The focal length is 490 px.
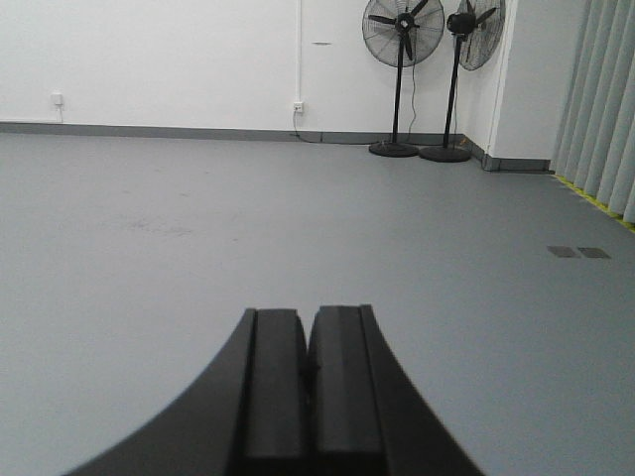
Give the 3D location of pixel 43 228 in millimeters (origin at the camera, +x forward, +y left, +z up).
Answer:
(2385, 1282, -54)

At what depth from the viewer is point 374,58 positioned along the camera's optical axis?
384.7 cm

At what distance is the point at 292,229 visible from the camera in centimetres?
241.5

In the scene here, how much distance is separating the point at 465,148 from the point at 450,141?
15.9 cm

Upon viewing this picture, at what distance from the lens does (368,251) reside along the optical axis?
2198mm

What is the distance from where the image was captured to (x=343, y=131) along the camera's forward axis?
407.5 centimetres

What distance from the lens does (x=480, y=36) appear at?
3455mm

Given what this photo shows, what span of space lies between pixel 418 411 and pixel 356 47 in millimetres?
3988

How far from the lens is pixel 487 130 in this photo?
3.436 m

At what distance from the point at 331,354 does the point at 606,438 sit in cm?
145.4

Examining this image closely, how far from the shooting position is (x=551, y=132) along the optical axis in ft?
10.648

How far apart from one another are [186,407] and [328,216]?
2489 mm

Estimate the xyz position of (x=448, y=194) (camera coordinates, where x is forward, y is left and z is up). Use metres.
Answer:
(2.933, -0.832, 0.134)

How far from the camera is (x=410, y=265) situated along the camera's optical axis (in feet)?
6.824

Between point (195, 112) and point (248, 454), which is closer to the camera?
point (248, 454)

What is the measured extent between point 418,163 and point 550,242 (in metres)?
1.381

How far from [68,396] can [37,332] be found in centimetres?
36.3

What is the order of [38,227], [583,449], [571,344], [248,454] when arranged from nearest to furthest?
1. [248,454]
2. [583,449]
3. [571,344]
4. [38,227]

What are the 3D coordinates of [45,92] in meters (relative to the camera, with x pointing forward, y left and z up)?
(4.127, 2.201, 1.042)

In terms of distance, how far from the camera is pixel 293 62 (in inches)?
153.61

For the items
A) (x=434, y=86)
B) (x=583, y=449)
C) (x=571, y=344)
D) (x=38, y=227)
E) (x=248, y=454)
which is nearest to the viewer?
(x=248, y=454)

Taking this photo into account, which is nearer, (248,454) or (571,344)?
(248,454)

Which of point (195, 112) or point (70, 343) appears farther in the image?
point (195, 112)
